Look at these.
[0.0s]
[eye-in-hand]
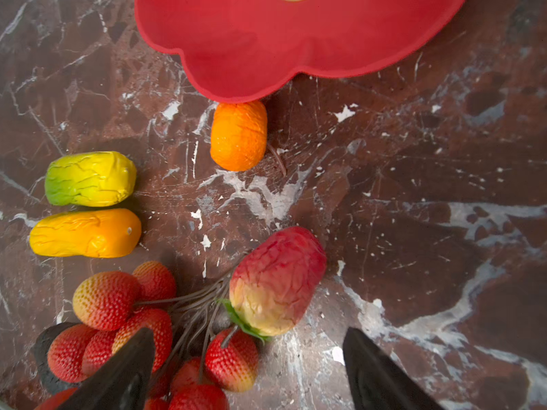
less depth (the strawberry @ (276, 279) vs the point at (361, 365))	The point at (361, 365)
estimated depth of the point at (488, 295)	144 mm
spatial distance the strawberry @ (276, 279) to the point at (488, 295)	118 mm
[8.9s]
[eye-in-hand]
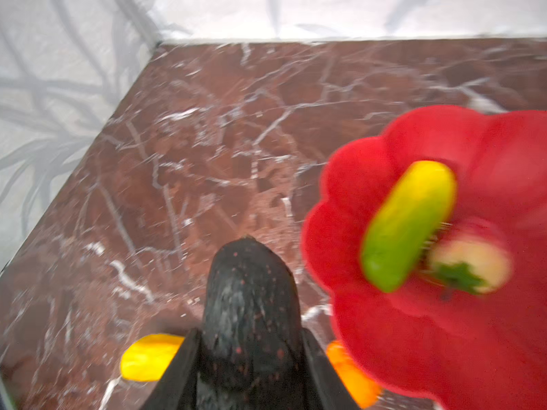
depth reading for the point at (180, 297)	300 mm
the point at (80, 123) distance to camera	538 mm
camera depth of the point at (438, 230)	228 mm
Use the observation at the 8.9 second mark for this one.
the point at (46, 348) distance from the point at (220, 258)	461 mm
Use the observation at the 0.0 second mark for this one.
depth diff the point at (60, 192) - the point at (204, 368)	41 mm
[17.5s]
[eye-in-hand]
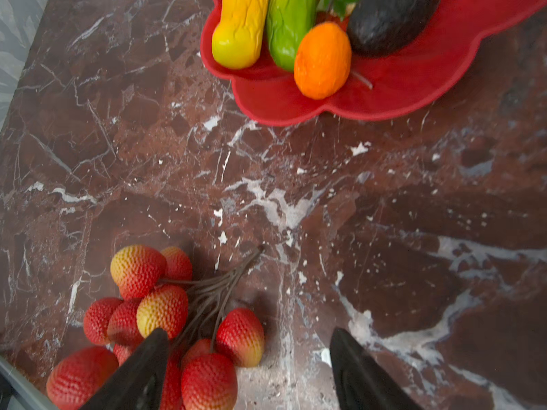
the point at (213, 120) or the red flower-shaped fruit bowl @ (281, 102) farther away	The point at (213, 120)
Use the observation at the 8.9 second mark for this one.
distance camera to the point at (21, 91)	431 mm
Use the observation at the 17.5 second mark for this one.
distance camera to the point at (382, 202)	190 mm
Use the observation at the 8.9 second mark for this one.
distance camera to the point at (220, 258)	82 mm
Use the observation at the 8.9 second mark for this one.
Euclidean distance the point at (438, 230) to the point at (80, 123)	745 mm
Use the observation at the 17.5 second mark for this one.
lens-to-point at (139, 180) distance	273 mm
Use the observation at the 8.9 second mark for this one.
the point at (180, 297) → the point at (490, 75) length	461 mm
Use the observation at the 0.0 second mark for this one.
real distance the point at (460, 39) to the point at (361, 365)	181 mm
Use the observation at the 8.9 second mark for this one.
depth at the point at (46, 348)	323 mm
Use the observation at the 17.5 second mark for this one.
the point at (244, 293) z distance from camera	206 mm
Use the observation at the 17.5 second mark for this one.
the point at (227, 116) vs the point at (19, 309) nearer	The point at (227, 116)
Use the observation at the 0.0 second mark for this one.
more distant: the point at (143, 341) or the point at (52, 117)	The point at (52, 117)
